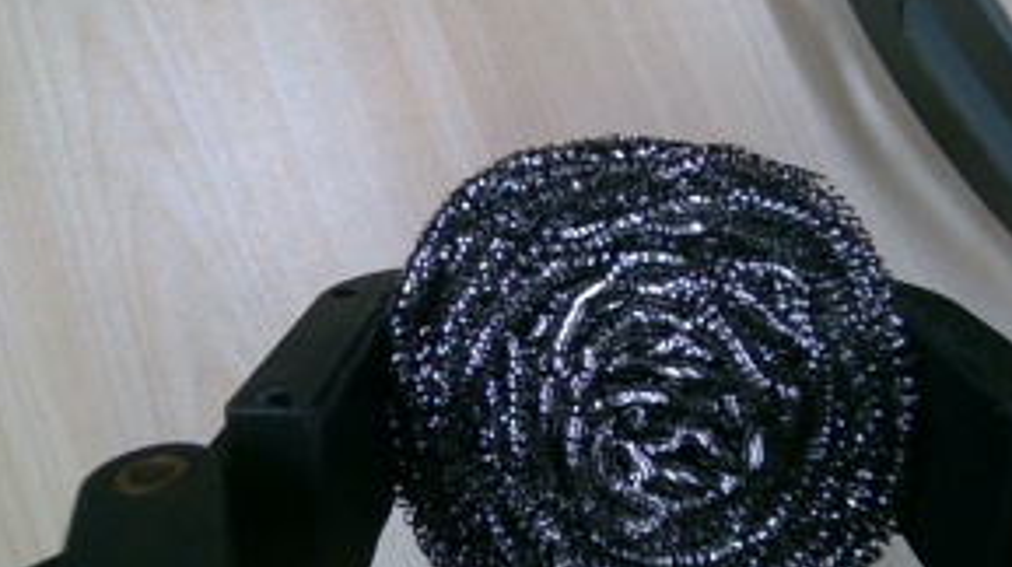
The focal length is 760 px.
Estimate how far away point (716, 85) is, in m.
0.169
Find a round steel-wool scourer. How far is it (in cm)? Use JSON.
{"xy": [653, 404], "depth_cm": 6.2}
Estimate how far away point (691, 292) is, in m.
0.063
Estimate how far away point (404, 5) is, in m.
0.174
